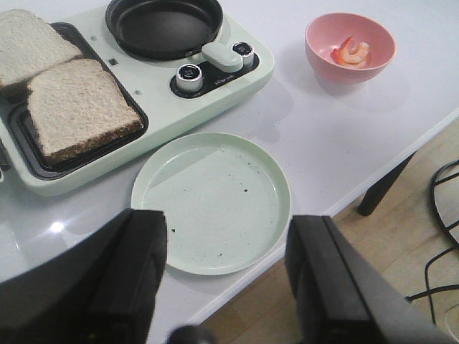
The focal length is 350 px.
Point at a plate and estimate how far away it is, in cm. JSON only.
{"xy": [220, 190], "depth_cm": 43.3}
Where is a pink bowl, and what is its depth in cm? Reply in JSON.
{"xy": [328, 30], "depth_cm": 57.0}
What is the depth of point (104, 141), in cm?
39.4
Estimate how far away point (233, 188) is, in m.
0.436
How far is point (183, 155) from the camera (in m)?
0.457
